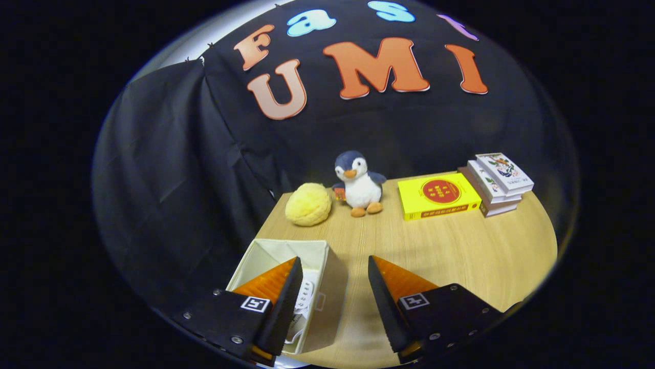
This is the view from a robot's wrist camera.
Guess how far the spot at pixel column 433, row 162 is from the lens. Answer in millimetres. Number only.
630

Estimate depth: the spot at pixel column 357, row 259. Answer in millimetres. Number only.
411

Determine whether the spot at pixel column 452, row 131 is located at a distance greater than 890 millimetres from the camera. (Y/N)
N

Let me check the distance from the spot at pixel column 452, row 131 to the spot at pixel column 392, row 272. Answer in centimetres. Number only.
69.1

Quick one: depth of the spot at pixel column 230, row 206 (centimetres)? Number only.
88.8

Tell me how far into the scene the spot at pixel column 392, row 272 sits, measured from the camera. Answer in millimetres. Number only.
106

